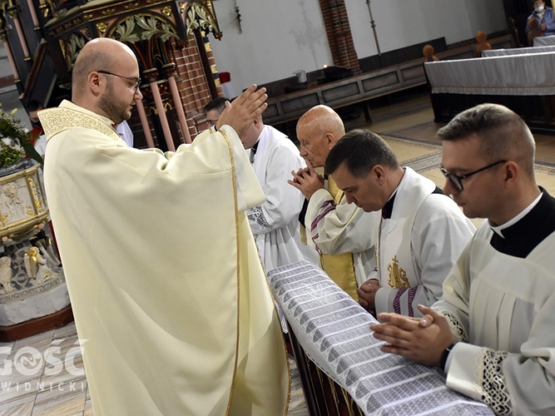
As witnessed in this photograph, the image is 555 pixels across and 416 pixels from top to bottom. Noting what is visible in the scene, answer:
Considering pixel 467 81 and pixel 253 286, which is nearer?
pixel 253 286

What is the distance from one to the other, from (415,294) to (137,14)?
3373mm

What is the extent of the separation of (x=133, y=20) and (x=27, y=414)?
284cm

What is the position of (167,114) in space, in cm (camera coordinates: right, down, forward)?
(-101, -86, 592)

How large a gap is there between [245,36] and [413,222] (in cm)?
1560

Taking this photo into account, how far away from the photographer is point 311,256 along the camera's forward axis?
415 cm

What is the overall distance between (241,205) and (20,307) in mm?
3985

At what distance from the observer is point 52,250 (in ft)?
21.1

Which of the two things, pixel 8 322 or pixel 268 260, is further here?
pixel 8 322

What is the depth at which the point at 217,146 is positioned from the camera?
252 cm

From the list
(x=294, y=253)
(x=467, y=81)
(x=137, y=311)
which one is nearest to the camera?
(x=137, y=311)

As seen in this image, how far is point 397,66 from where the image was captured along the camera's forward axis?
14.2 m

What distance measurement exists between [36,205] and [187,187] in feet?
13.0

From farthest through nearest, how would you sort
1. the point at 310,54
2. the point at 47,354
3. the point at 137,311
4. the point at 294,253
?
1. the point at 310,54
2. the point at 47,354
3. the point at 294,253
4. the point at 137,311

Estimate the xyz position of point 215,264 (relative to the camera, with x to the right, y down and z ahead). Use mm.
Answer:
(-238, 220, 2497)

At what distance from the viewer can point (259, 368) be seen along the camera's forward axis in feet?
8.73

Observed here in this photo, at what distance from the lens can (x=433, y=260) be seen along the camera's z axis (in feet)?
7.31

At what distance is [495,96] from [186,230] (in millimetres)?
7994

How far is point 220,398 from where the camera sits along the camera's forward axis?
8.30ft

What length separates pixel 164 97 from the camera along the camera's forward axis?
5.55 metres

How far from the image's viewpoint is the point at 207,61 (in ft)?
25.1

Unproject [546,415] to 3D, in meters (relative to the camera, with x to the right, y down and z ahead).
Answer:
(0.58, 0.45, 1.40)

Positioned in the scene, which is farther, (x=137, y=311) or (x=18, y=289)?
(x=18, y=289)
